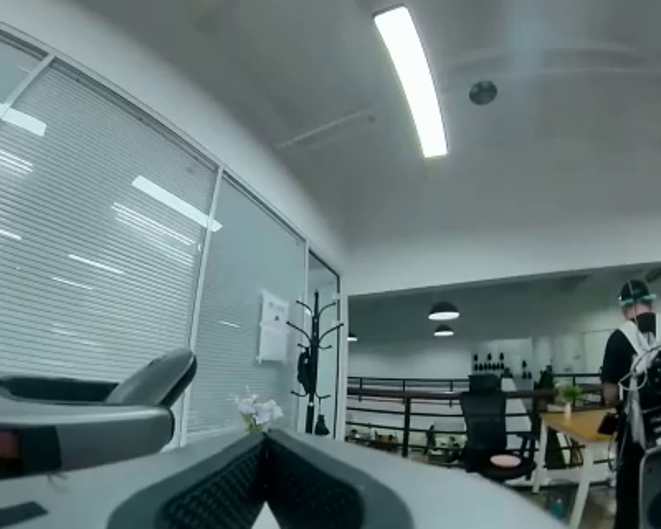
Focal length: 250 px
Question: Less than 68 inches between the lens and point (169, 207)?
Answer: Yes.

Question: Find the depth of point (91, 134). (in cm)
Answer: Close to 72.1 centimeters.

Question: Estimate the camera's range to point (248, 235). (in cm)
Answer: 157.1 centimeters or so.

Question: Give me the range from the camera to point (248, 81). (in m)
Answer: About 1.947 meters.

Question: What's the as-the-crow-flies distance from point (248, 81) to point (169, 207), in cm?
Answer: About 163.0 centimeters apart.

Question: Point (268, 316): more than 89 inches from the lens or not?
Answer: No.

